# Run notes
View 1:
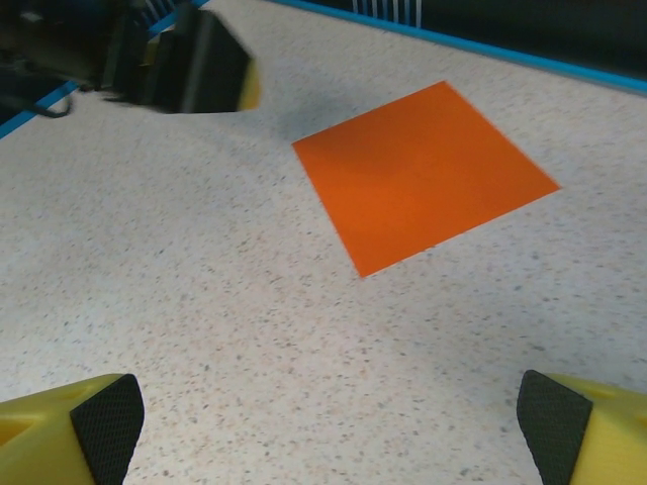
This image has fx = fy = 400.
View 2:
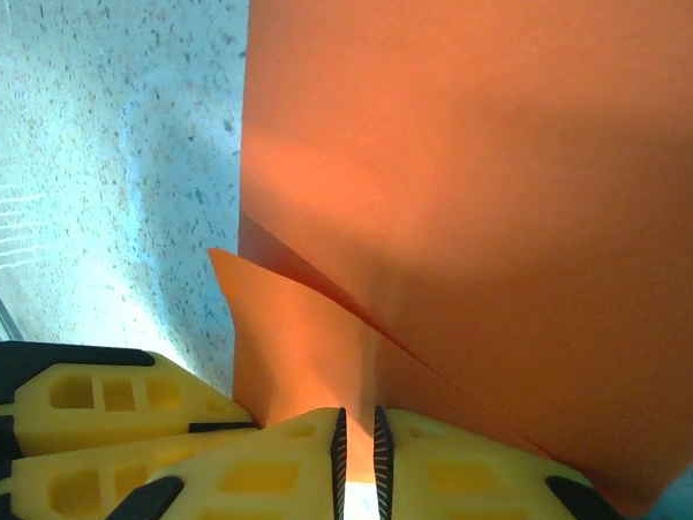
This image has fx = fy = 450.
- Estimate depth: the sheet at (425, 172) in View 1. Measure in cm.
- roughly 37.7 centimetres
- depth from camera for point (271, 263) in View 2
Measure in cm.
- roughly 11.1 centimetres
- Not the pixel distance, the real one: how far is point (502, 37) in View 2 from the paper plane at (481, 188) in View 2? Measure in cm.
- roughly 2.1 centimetres
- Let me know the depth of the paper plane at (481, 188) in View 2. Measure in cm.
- roughly 6.7 centimetres
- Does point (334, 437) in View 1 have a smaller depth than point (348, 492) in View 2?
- no
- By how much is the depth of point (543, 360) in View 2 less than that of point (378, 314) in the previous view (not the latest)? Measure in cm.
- 24.1 centimetres
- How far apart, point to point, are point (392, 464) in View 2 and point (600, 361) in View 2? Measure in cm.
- roughly 3.4 centimetres
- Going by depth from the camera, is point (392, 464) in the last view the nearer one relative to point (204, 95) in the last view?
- yes
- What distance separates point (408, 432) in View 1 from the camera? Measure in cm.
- roughly 25.7 centimetres
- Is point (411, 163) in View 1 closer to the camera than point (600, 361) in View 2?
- no
